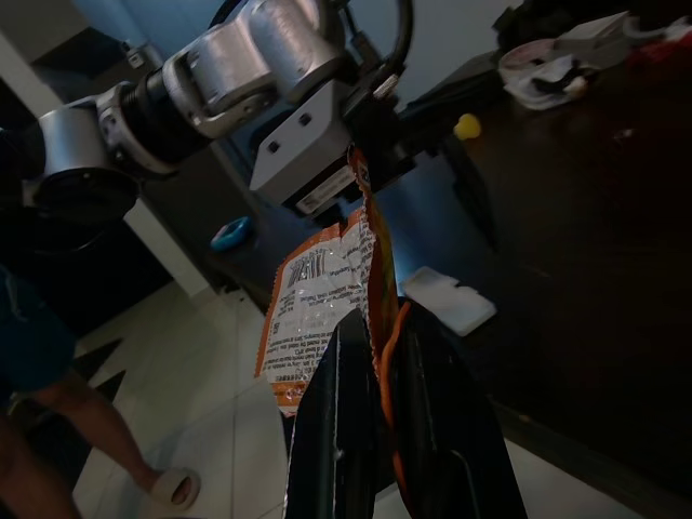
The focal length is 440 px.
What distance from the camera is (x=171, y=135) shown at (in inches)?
11.01

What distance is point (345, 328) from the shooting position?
98mm

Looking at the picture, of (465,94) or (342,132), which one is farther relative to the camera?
(465,94)

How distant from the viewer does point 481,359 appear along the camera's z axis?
24.2cm

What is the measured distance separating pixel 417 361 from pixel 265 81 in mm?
214

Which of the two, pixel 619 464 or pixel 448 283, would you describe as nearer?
pixel 619 464

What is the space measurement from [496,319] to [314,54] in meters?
0.181

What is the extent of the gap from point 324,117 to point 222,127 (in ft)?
0.368

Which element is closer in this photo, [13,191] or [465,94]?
[13,191]

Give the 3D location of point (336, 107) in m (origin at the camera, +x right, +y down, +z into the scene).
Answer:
(-0.005, -0.063, 0.187)

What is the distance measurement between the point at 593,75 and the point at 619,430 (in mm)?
428

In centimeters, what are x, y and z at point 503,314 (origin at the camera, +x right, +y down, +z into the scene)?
(9.2, 3.5, 26.2)

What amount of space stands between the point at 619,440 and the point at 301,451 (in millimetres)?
155

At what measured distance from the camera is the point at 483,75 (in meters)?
0.637

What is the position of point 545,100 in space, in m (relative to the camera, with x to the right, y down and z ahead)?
(0.221, -0.175, 0.495)

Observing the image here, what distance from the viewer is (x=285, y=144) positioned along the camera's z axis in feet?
0.640

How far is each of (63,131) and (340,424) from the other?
0.295 metres

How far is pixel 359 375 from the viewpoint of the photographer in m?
0.081

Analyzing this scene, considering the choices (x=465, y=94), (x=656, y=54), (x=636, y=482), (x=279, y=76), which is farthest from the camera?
(x=465, y=94)

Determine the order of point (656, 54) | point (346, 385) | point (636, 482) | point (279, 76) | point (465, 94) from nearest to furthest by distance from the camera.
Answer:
point (346, 385) → point (636, 482) → point (279, 76) → point (656, 54) → point (465, 94)

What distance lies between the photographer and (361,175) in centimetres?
15.9

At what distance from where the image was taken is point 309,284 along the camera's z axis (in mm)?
152

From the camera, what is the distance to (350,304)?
0.125m
